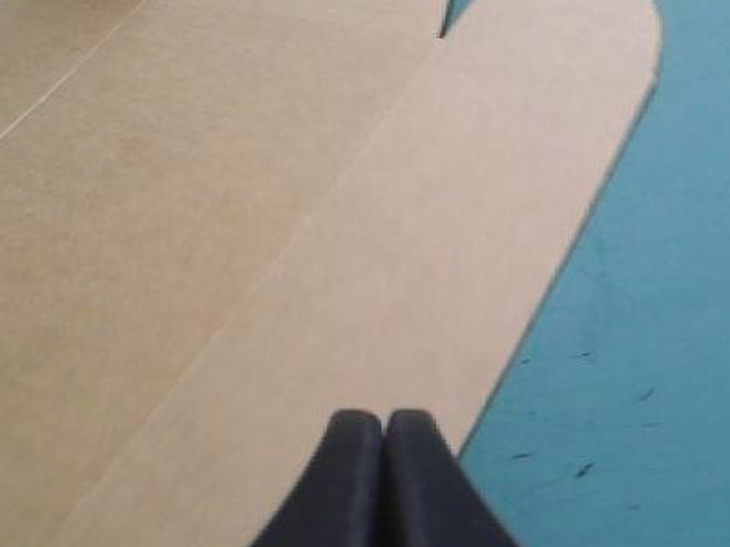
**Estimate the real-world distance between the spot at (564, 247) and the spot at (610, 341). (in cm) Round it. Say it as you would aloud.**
four centimetres

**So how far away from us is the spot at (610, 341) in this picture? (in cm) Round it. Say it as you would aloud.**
thirty centimetres

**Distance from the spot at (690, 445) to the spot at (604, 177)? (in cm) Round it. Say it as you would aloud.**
twelve centimetres

